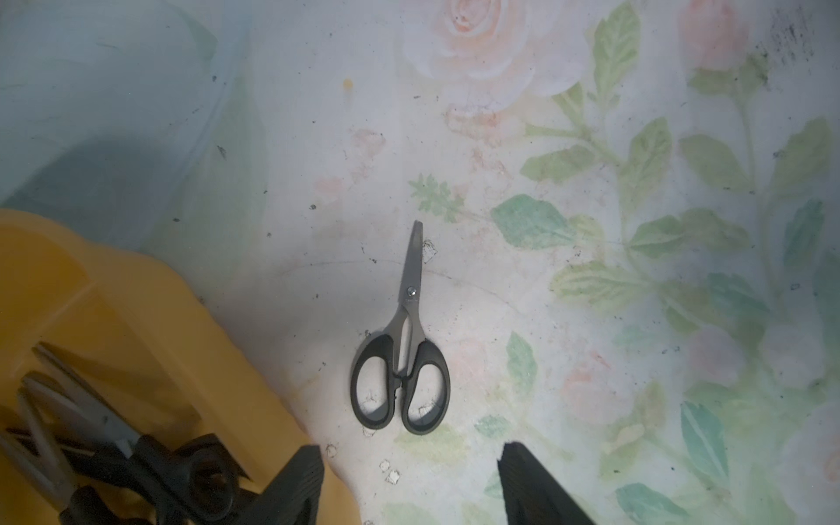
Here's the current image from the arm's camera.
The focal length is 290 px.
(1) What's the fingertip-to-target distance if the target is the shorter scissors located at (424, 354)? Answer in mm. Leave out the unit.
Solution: 82
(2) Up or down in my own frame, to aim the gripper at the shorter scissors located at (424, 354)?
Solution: down
